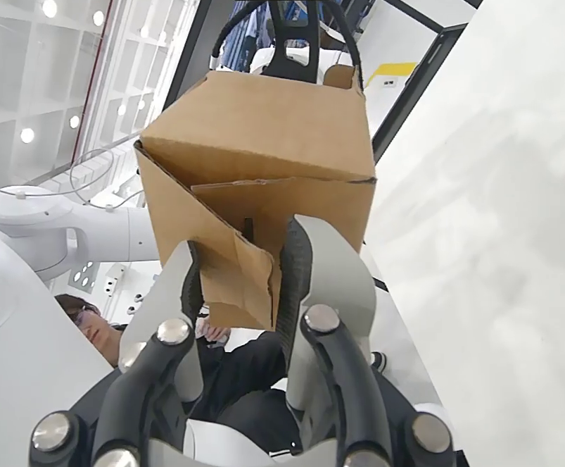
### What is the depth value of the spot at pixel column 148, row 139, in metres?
Around 0.117 metres.

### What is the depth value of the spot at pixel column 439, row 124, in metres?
Around 0.509 metres.

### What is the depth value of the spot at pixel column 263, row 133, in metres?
Around 0.129 metres.

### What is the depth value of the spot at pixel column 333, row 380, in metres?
Around 0.071 metres.

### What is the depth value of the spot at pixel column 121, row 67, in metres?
Around 4.600 metres.

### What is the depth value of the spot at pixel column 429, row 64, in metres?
Around 1.116 metres.

